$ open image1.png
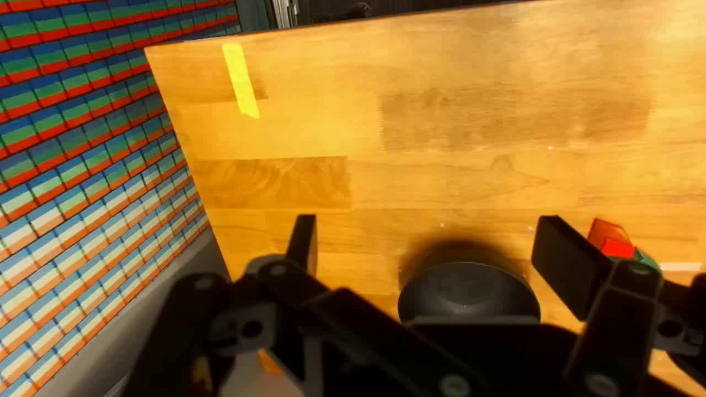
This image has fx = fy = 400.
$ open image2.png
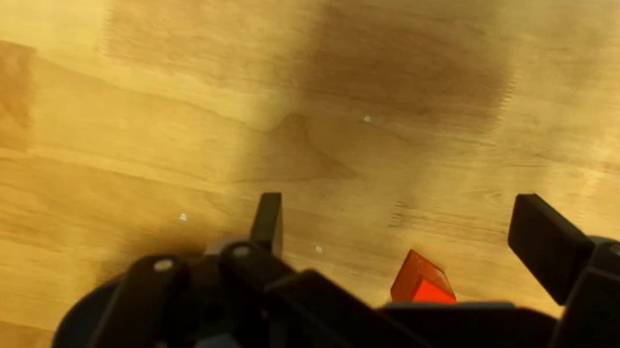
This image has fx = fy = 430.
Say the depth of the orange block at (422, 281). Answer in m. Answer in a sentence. The z-distance from the camera to the orange block at (422, 281) is 0.284 meters.
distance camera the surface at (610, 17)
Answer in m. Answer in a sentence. The camera sees the surface at (610, 17) at a depth of 0.264 meters.
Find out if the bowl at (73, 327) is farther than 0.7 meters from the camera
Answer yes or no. No.
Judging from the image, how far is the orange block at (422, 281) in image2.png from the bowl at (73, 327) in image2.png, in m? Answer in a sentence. The orange block at (422, 281) in image2.png and the bowl at (73, 327) in image2.png sit about 0.238 meters from each other.
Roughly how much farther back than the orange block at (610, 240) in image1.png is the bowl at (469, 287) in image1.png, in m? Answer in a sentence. Relative to the orange block at (610, 240) in image1.png, the bowl at (469, 287) in image1.png is further back by 0.122 meters.
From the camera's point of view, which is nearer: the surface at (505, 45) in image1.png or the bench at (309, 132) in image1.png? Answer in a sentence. When the surface at (505, 45) in image1.png and the bench at (309, 132) in image1.png are compared by distance to the camera, the closer is the surface at (505, 45) in image1.png.
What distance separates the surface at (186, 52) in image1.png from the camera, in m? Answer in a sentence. By my estimate, the surface at (186, 52) in image1.png is 0.475 meters from the camera.
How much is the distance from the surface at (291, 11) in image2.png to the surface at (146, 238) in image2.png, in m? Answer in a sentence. The surface at (291, 11) in image2.png and the surface at (146, 238) in image2.png are 0.200 meters apart.
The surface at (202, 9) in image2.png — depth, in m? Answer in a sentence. In camera coordinates, the surface at (202, 9) in image2.png has a depth of 0.280 meters.
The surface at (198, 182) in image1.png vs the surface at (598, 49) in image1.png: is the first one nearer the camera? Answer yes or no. No.
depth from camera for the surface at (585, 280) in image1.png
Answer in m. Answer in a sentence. From where the picture was taken, the surface at (585, 280) in image1.png is about 0.128 meters away.
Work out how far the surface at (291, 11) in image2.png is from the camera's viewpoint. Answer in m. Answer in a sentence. The estimated depth of the surface at (291, 11) in image2.png from the camera is 0.277 meters.
